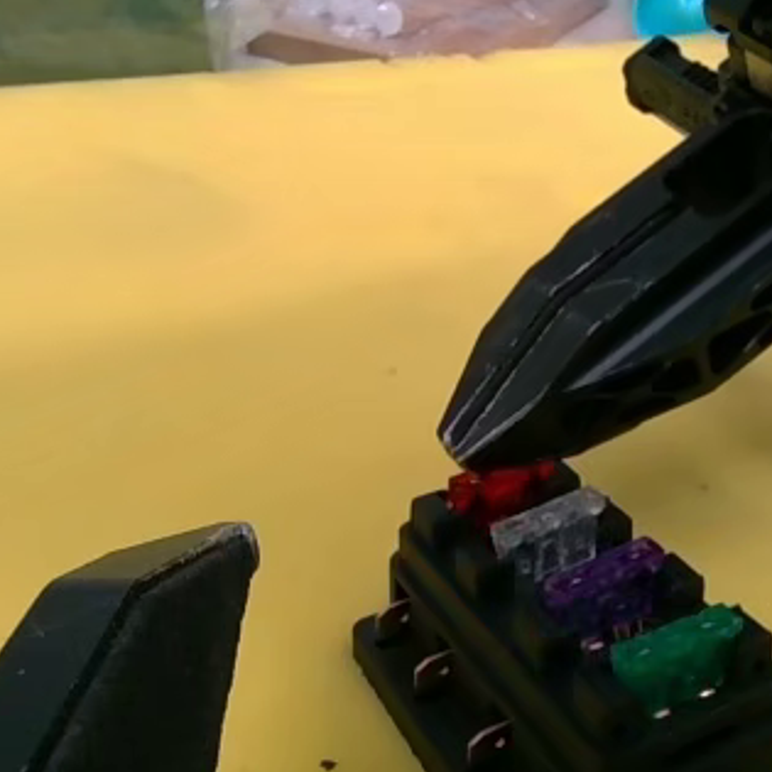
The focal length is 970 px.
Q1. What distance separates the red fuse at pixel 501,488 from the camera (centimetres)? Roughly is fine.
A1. 16cm

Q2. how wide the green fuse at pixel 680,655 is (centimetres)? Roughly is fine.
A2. 1cm

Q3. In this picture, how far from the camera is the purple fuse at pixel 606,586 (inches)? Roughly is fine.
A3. 6in

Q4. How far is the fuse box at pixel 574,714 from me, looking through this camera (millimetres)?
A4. 132mm

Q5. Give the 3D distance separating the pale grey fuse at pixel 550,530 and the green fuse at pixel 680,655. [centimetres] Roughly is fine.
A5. 3cm

